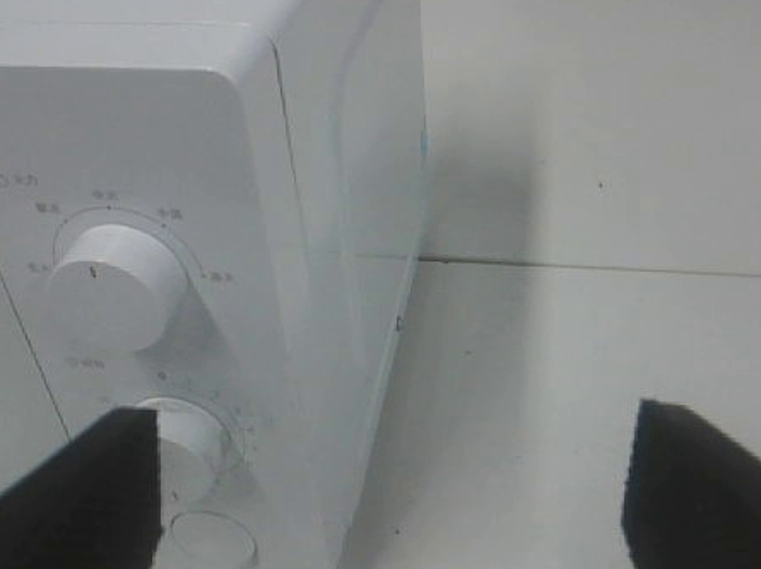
In a right-to-left scan of the image, is the round button at x=209, y=535 met before or after the midpoint?
after
Would shoving the knob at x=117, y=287 leftward bring it closer to the middle of the picture?
no
